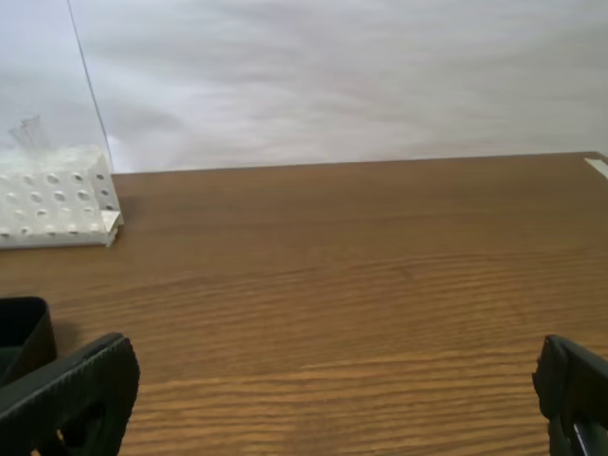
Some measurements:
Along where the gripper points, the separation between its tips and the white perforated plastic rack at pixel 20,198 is 0.296 m.
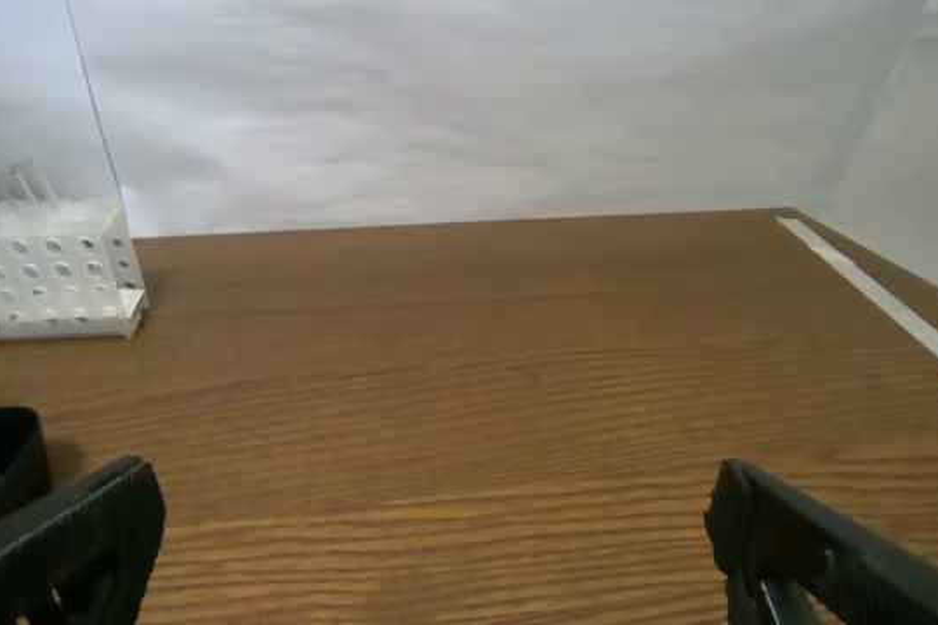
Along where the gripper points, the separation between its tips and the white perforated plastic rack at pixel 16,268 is 0.298 m.
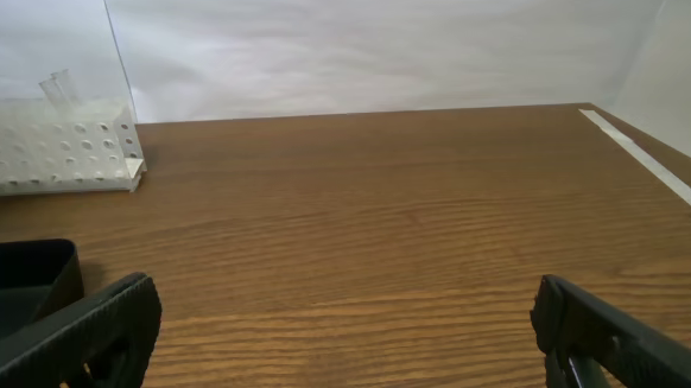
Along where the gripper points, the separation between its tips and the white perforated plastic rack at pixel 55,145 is 0.297 m.
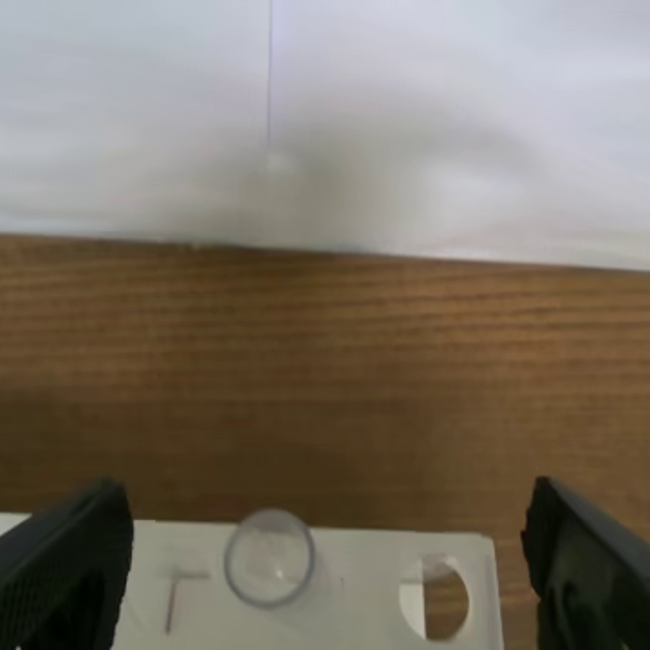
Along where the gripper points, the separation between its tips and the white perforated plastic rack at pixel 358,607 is 0.017 m.
